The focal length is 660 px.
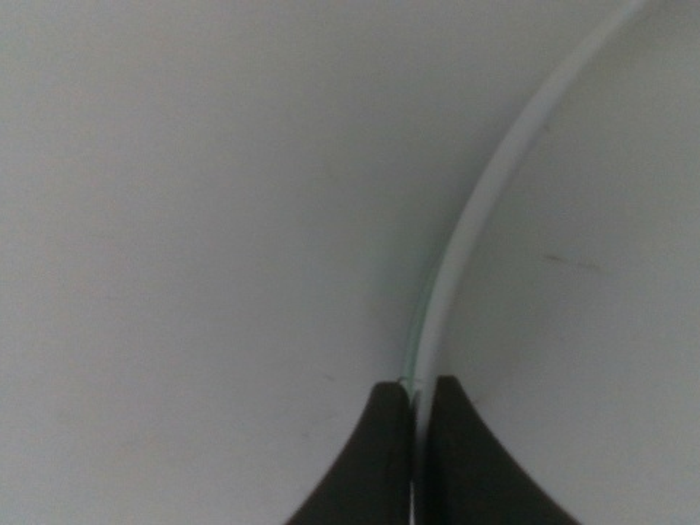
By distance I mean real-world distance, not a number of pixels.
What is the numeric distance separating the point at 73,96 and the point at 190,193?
0.039 m

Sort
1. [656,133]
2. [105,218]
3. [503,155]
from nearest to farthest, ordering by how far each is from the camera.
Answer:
[656,133]
[105,218]
[503,155]

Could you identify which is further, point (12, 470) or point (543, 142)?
point (12, 470)

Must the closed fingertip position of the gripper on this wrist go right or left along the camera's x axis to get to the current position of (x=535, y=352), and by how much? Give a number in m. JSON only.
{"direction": "right", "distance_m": 0.034}

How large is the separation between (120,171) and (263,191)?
39mm

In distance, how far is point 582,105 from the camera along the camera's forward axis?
154 millimetres

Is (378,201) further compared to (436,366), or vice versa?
(378,201)

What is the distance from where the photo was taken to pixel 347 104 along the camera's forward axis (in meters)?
0.202

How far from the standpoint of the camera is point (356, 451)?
0.091 meters

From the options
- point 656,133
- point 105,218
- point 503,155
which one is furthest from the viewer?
point 503,155

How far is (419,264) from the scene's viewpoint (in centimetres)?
21.5

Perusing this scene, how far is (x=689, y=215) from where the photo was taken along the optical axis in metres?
0.158

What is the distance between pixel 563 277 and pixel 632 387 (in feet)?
0.110

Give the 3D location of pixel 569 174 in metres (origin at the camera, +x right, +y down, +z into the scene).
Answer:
(0.053, -0.021, 0.157)

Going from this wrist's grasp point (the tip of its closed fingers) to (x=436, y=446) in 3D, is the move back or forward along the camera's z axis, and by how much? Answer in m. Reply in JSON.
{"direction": "back", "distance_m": 0.025}

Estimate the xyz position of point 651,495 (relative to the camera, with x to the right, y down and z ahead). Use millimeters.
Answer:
(78, 60, 167)

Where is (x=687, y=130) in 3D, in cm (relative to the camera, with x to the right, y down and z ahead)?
(8.1, -3.2, 15.4)

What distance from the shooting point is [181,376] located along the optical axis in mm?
200

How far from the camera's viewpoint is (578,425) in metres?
0.163

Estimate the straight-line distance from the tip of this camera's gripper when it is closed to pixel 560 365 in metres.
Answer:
0.059

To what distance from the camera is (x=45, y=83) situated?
18.2cm

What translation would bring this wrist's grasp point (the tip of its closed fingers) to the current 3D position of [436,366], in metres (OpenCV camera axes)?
(0.010, -0.005, 0.045)

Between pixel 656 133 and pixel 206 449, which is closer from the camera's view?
pixel 656 133

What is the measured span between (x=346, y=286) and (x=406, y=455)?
4.62 inches

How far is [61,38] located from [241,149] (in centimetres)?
5.4

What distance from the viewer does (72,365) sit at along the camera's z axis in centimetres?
19.2

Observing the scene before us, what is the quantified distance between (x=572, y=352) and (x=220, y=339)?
4.01 inches
